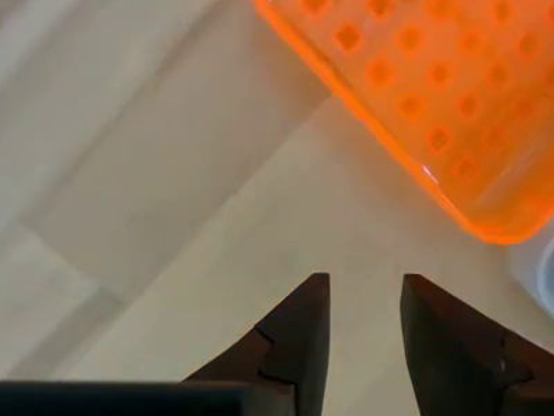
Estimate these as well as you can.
To be level with the orange lid, the gripper must still advance 9.2 centimetres.
The lateral move that lines the hand up with the orange lid is 6.1 centimetres right.
